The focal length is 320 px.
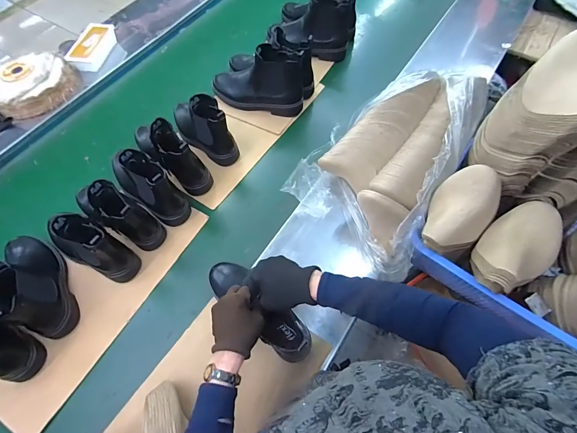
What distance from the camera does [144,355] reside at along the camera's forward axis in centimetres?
61.5

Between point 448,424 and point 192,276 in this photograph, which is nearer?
point 448,424

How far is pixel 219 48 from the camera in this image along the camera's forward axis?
3.559 feet

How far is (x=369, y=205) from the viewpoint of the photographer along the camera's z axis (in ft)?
2.012

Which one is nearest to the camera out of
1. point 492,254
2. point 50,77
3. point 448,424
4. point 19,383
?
point 448,424

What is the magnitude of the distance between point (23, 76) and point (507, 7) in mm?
1630

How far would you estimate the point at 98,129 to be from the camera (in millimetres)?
907

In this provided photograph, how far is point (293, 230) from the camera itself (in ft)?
2.373

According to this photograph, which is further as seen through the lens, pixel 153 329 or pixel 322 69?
pixel 322 69

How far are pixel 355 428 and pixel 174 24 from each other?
130.1 cm

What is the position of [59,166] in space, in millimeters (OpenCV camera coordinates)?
(-607, -132, 847)

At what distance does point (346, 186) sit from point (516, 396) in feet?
1.888

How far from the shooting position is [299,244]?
0.706 meters

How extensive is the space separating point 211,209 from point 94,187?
0.250m

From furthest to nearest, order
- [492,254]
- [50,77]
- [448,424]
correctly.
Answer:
[50,77] > [492,254] > [448,424]

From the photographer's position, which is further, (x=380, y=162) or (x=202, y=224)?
(x=202, y=224)

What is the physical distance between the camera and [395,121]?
72.5 centimetres

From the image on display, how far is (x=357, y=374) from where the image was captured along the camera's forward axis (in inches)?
12.11

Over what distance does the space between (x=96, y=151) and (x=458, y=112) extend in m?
0.905

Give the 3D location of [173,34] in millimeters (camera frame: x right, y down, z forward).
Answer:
(-396, -626, 1098)

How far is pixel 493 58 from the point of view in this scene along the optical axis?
965mm

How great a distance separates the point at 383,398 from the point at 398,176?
43.2cm

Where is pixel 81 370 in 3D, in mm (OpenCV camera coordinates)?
(-398, 297, 615)
